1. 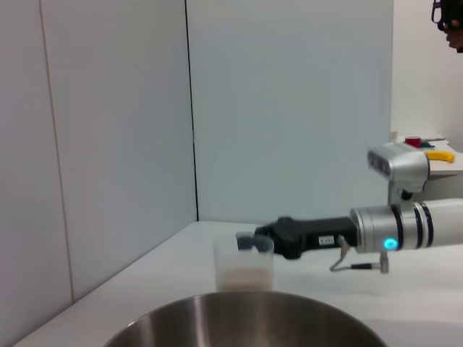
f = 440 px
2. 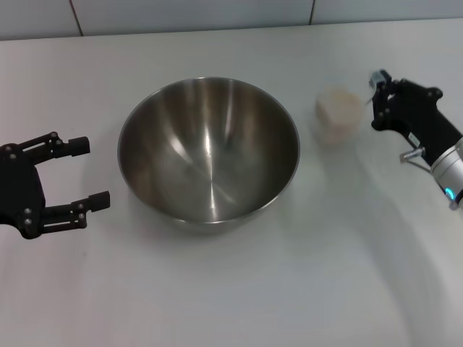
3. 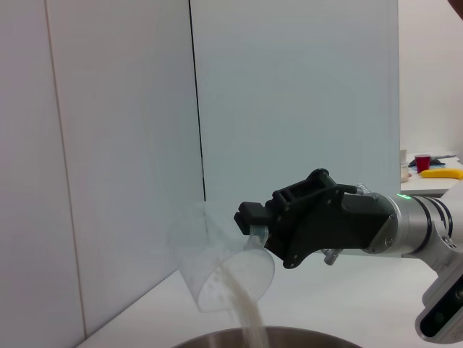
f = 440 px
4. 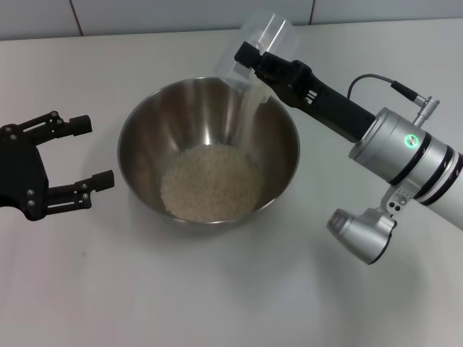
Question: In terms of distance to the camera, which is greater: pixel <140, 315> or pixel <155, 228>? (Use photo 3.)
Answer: pixel <155, 228>

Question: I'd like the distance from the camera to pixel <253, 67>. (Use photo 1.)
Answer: 87.6 cm

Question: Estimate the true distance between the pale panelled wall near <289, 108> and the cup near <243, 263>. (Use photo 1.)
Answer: 43.9 cm

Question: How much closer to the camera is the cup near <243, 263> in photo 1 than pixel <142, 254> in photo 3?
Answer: 23.1 cm

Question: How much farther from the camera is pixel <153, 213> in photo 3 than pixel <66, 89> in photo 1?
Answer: 18.3 cm

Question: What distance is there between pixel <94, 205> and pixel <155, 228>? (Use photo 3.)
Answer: 17.3 cm

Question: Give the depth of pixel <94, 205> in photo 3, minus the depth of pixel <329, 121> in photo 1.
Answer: -21.7 cm

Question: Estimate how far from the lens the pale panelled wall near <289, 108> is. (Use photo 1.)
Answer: 87.1 cm

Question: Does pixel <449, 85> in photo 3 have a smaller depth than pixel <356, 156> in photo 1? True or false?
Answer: false

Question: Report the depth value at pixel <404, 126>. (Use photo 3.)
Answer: 257.0 cm

